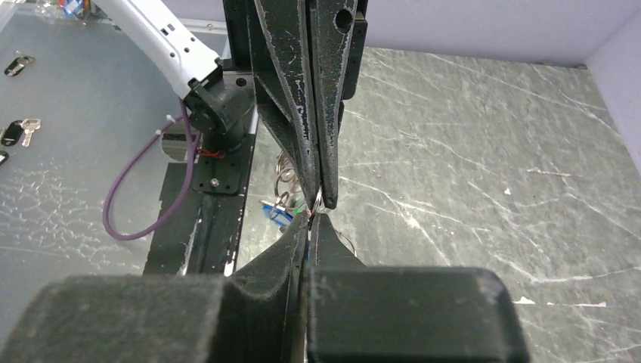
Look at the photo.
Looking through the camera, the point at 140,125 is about 54.6cm away.
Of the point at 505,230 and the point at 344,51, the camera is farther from the point at 505,230.
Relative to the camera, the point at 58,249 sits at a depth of 44.2cm.
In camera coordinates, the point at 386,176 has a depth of 54.7cm.
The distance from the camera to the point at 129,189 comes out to 49.2cm.
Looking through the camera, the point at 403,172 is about 55.5cm away.
